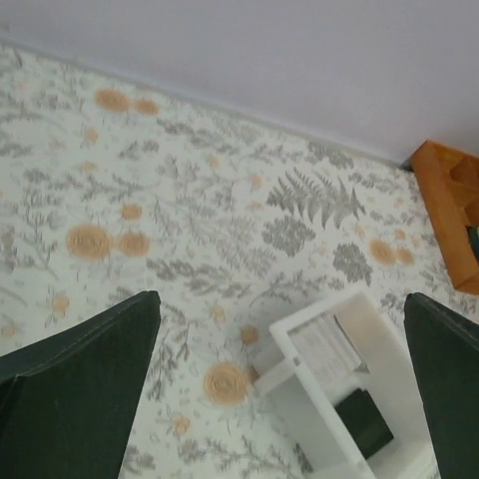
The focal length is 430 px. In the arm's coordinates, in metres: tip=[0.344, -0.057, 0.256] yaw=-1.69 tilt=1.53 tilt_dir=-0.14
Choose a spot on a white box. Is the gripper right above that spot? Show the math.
White box: at (305, 401)
Where the gripper would land: (147, 445)
Gap right in the picture ≈ 0.111 m
Gap up in the picture ≈ 0.034 m
Picture right, in the arm's axes = (cos(yaw), sin(yaw)) = (cos(-1.69), sin(-1.69)) = (-0.119, -0.993)
Picture up, in the arm's axes = (-sin(yaw), cos(yaw)) = (0.993, -0.119)
Move = gap right · picture right + gap up · picture up = 0.111 · (-0.119, -0.993) + 0.034 · (0.993, -0.119) = (0.021, -0.114) m
Goal = tip + move = (0.344, -0.057) + (0.021, -0.114) = (0.365, -0.171) m
Distance to move = √(0.021² + (-0.114)²) = 0.116 m
Lined up (within 0.02 m)? 0.116 ≥ 0.02, so no
